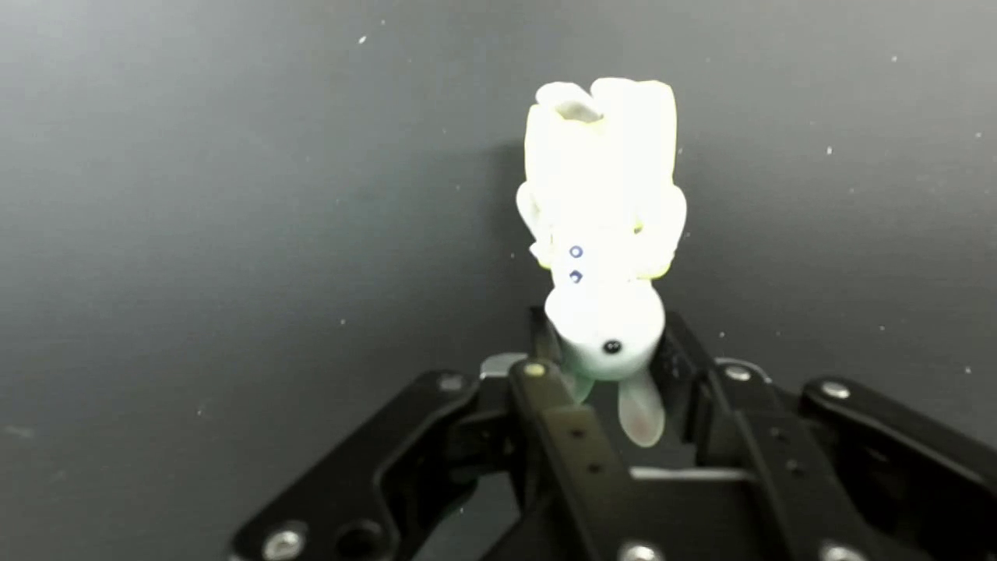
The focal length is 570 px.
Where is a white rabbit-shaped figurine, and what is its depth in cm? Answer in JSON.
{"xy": [600, 201], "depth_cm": 14.5}
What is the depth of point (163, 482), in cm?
21.8
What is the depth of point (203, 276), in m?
0.199
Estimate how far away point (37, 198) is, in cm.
19.1
